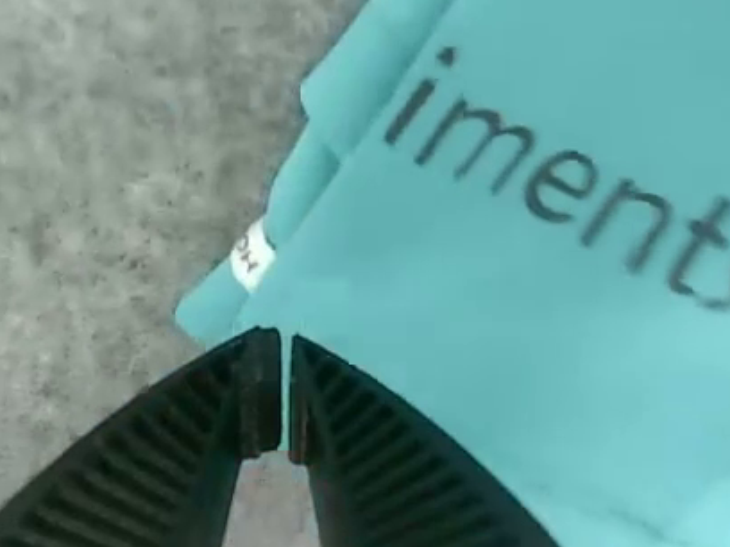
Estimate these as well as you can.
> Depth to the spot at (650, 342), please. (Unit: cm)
The camera sees the spot at (650, 342) at a depth of 15 cm.
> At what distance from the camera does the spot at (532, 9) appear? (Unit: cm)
The camera is separated from the spot at (532, 9) by 12 cm.
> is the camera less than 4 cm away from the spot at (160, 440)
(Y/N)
N.
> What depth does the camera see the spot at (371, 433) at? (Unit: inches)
The spot at (371, 433) appears at a camera distance of 4 in.
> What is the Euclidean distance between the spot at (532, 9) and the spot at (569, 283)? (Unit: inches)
The spot at (569, 283) lies at a distance from the spot at (532, 9) of about 2 in.
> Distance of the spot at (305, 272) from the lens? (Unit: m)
The spot at (305, 272) is at a depth of 0.14 m.
